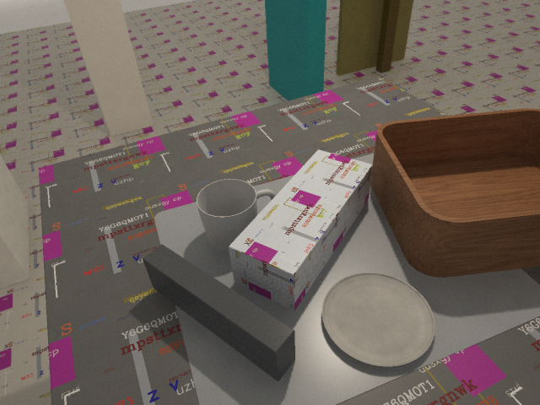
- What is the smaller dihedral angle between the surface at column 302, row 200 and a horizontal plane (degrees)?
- 0°.
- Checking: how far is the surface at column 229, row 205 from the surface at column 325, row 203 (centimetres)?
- 16.5 cm.
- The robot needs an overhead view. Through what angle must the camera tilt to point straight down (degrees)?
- 50°.
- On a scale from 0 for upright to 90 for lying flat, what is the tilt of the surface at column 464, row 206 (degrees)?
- 90°.
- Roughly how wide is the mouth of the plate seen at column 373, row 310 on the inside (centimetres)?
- 13.3 cm.
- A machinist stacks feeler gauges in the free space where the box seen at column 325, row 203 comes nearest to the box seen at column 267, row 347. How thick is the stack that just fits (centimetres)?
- 4.2 cm.
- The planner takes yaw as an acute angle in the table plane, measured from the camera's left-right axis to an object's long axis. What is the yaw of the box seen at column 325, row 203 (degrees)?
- 58°.
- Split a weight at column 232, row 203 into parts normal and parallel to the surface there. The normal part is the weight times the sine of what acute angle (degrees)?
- 6°.
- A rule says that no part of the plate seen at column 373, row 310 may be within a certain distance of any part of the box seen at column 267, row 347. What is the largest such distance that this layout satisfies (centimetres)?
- 4.9 cm.
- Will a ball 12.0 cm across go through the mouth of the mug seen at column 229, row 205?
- No.
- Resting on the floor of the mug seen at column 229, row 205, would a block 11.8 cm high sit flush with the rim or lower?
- No.
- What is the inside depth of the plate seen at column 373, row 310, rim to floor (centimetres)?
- 0.8 cm.
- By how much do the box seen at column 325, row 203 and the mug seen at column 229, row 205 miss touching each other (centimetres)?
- 1.1 cm.
